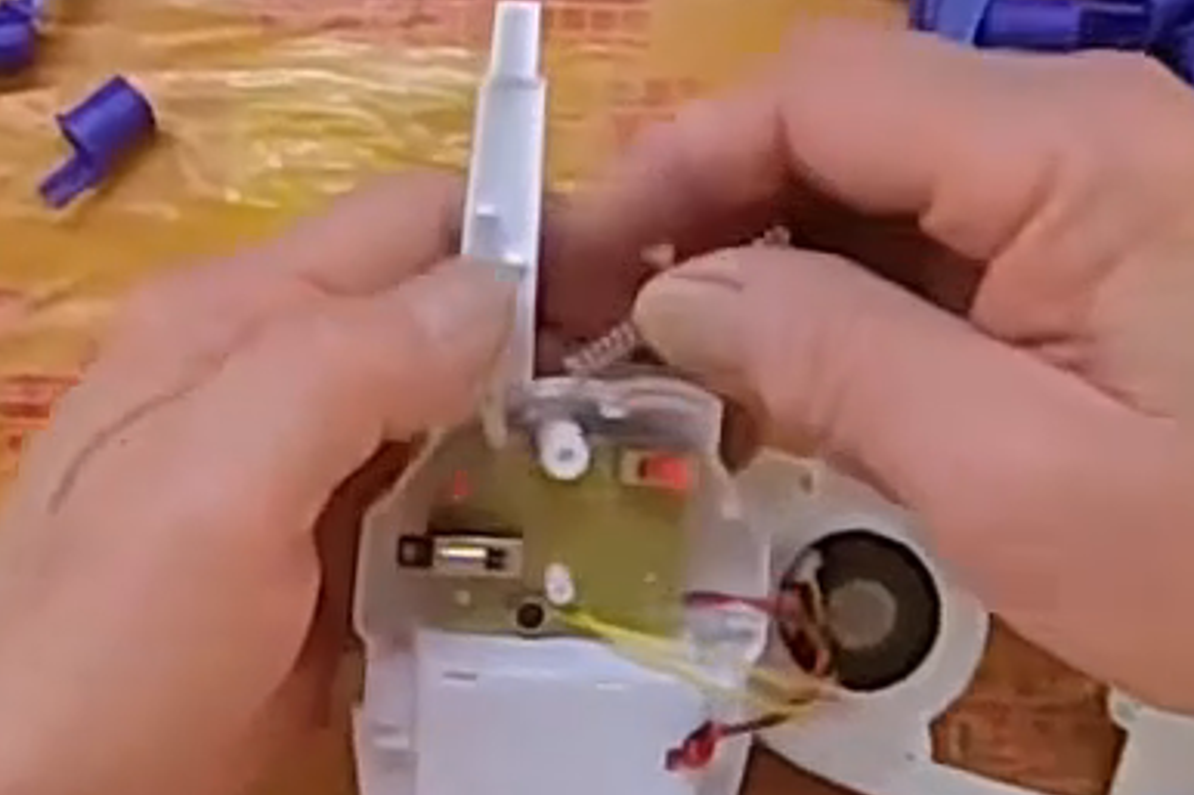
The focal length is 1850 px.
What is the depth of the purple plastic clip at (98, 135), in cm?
36.2
